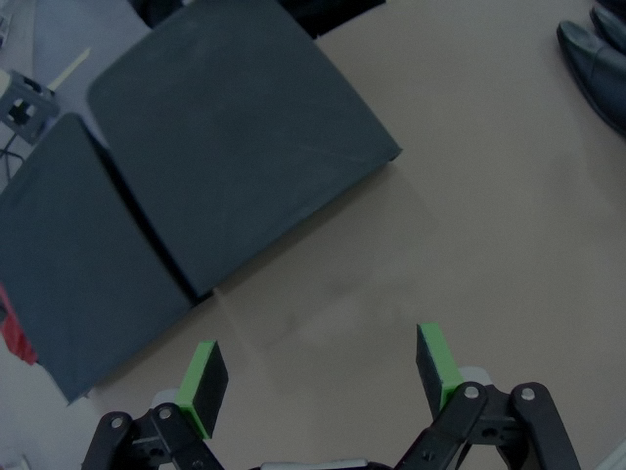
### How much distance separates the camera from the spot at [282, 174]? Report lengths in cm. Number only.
29.1

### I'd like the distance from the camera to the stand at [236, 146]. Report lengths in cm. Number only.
29.2

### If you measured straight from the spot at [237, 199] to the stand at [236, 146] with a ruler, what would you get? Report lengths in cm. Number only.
4.6

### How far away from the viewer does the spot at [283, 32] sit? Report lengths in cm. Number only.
28.6

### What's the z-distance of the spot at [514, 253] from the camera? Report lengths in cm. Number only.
30.9

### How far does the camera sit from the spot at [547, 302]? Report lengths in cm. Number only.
29.4

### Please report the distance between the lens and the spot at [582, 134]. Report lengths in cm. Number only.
31.1

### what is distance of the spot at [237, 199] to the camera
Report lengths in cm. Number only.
29.3

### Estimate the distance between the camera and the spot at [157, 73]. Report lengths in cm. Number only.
29.2

